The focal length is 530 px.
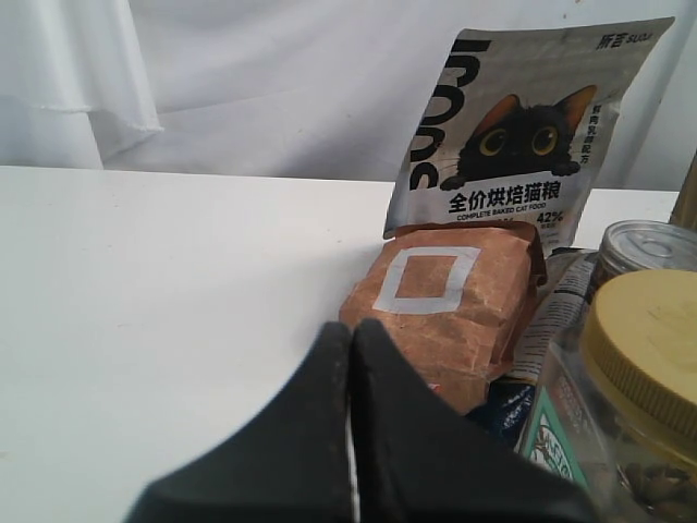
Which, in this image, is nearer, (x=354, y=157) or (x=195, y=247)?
(x=195, y=247)

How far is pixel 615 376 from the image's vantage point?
143mm

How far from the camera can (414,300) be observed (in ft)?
1.107

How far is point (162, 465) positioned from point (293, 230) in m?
0.283

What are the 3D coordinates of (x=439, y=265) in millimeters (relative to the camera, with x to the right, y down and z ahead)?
(61, 18, 350)

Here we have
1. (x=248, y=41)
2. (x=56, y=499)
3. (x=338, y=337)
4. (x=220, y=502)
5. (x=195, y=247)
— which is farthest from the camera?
(x=248, y=41)

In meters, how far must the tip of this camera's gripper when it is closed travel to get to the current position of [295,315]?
0.322

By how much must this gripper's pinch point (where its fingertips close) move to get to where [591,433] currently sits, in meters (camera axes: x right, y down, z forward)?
(0.071, 0.026, 0.042)

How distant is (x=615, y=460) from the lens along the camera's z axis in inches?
5.92

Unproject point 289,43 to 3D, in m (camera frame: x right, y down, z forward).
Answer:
(-0.071, -0.240, 0.666)

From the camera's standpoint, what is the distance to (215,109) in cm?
70.0

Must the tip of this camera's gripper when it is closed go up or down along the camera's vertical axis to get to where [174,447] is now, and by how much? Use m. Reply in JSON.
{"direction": "down", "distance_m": 0.096}

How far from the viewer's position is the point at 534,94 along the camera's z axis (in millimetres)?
343

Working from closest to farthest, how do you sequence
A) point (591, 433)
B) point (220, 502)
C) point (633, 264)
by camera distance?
point (220, 502)
point (591, 433)
point (633, 264)

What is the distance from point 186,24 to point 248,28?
0.073 metres

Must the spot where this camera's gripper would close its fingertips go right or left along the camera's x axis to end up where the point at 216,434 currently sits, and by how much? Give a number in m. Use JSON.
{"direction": "left", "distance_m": 0.082}

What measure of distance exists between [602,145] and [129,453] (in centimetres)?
36.5

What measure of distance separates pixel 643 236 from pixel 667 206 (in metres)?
0.451

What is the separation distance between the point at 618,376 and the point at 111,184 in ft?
2.004

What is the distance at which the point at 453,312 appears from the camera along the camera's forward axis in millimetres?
314

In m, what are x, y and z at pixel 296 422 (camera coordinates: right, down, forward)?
(-0.007, 0.026, 0.075)

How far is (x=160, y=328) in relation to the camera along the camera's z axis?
0.420 metres

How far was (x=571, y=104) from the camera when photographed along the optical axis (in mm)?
349

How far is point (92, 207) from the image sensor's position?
0.584m

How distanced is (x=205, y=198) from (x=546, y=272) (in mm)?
392

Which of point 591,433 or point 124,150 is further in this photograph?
point 124,150

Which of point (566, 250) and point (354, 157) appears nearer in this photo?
point (566, 250)
